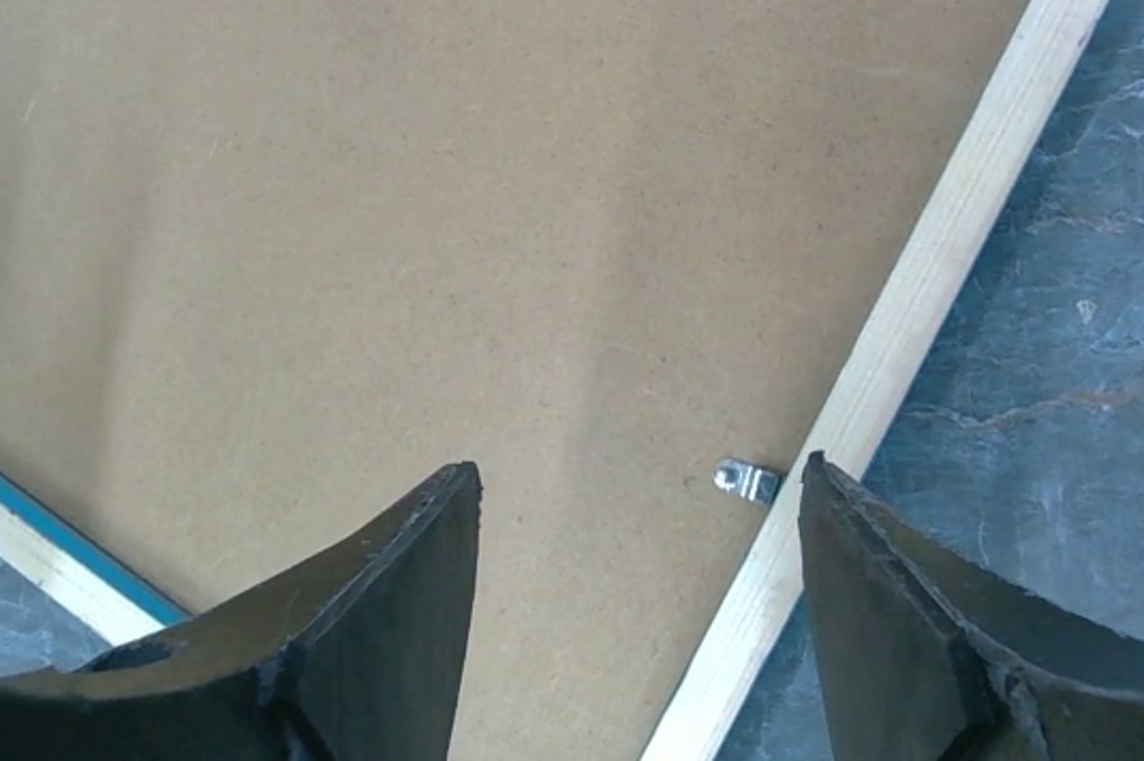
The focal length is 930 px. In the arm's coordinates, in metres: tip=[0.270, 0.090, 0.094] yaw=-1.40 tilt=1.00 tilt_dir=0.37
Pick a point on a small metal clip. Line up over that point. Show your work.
Small metal clip: at (743, 479)
Going straight down, the gripper lands at: (733, 471)
Offset right in the image ≈ 0.003 m
Offset up in the image ≈ -0.001 m
Image right, in the arm's axes = (cos(yaw), sin(yaw)) = (cos(-1.40), sin(-1.40)) = (0.170, -0.985)
Image up, in the arm's axes = (-sin(yaw), cos(yaw)) = (0.985, 0.170)
Move = offset right × image right + offset up × image up = 0.003 × (0.170, -0.985) + (-0.001) × (0.985, 0.170) = (0.000, -0.003) m
Target = tip + move = (0.270, 0.090) + (0.000, -0.003) = (0.270, 0.087) m
Distance to move = √(0.000² + (-0.003)²) = 0.003 m
Lined up to begin with (within 0.02 m)? 0.003 < 0.02, so yes
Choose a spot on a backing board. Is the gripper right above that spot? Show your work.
Backing board: at (328, 176)
Going straight down, the gripper lands at: (733, 471)
Offset right in the image ≈ -0.121 m
Offset up in the image ≈ 0.085 m
Image right, in the arm's axes = (cos(yaw), sin(yaw)) = (cos(-1.40), sin(-1.40)) = (0.170, -0.985)
Image up, in the arm's axes = (-sin(yaw), cos(yaw)) = (0.985, 0.170)
Move = offset right × image right + offset up × image up = -0.121 × (0.170, -0.985) + 0.085 × (0.985, 0.170) = (0.063, 0.134) m
Target = tip + move = (0.270, 0.090) + (0.063, 0.134) = (0.333, 0.224) m
Distance to move = √(0.063² + 0.134²) = 0.148 m
Lined up (within 0.02 m)? 0.148 ≥ 0.02, so no
